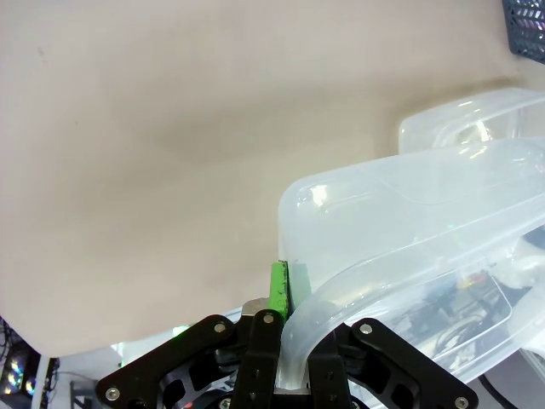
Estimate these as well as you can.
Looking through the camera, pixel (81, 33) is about twenty-three centimetres away.
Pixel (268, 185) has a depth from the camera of thirty-seven centimetres.
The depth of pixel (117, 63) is twenty-five centimetres.
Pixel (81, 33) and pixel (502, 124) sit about sixty-two centimetres from each other.
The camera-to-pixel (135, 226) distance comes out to thirty-five centimetres.
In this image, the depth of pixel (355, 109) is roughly thirty-four centimetres.
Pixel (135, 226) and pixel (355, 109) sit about thirty centimetres from each other.
